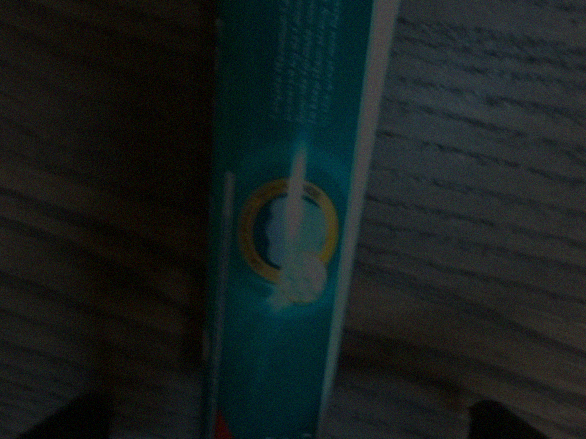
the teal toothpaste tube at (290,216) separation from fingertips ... 4.2cm
